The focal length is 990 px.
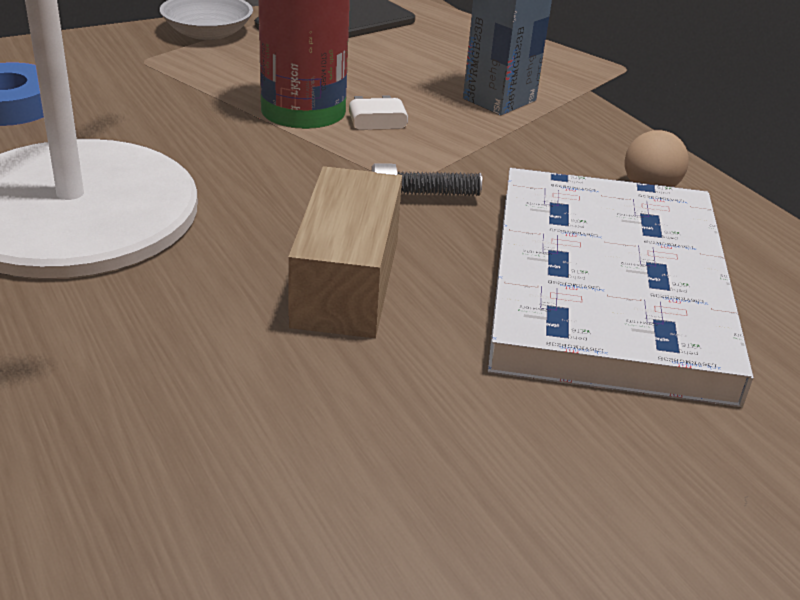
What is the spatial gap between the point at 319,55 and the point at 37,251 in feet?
0.836

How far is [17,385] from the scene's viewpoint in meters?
0.487

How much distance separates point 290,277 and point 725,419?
23.4cm

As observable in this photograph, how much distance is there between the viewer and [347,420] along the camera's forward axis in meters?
0.481

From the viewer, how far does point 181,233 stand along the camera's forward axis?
1.967ft

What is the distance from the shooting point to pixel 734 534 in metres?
0.437

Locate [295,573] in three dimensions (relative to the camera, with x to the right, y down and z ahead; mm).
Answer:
(-43, 112, 405)

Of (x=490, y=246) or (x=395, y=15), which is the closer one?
(x=490, y=246)

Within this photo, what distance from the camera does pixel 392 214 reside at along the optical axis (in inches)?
21.72

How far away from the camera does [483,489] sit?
0.449 m

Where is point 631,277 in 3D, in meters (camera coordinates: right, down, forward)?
(0.132, -0.013, 0.561)

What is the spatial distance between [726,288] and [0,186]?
1.448ft

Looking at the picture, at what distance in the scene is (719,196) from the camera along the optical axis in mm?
690

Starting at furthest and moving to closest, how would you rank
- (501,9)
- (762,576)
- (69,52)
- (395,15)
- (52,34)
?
(395,15), (69,52), (501,9), (52,34), (762,576)

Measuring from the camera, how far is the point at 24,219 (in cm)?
58.4

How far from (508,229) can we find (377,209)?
8.9 centimetres

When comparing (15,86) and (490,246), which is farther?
(15,86)
